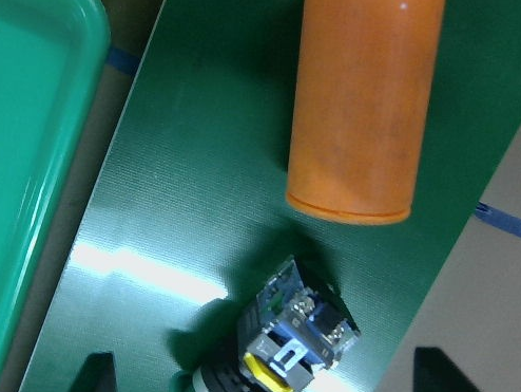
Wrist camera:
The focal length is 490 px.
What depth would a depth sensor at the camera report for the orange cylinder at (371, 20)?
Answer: It's 147 millimeters away.
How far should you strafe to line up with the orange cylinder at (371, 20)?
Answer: From here, 32 millimeters to the right.
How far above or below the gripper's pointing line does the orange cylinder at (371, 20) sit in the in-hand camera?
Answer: Just 107 millimeters up.
